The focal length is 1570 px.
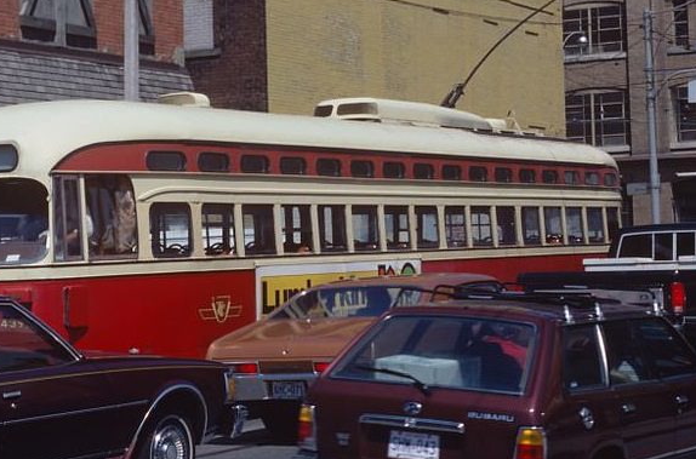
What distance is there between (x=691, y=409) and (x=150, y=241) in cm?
686

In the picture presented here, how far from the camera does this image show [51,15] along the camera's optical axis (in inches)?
1061

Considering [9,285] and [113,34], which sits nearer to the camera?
[9,285]

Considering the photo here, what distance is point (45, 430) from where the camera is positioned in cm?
994

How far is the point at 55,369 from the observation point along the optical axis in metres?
10.2

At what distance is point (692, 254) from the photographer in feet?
72.7

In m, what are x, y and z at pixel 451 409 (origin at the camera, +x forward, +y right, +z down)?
(9.07, 0.59, 1.03)

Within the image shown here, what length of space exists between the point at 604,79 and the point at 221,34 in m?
32.9

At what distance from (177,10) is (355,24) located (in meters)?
4.54

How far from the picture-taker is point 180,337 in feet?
52.6

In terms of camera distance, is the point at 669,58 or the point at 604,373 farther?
the point at 669,58

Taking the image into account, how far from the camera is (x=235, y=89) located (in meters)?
30.0

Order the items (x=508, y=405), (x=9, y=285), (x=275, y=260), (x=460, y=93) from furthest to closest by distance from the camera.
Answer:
(x=460, y=93) → (x=275, y=260) → (x=9, y=285) → (x=508, y=405)

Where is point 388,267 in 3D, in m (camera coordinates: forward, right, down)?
(20.16, 0.52, 0.48)

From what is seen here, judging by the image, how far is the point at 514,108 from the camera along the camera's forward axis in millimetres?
40560

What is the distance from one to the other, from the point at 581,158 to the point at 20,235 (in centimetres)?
1405

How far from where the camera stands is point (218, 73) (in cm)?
3016

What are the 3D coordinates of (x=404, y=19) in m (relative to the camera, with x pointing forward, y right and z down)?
(35.19, 1.27, -4.71)

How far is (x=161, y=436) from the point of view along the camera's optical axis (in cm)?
1115

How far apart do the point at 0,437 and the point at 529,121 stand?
107ft

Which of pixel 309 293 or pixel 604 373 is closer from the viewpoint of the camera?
pixel 604 373

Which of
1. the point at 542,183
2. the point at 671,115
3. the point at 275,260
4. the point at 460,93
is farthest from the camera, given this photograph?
the point at 671,115

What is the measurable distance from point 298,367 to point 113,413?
3.56 metres
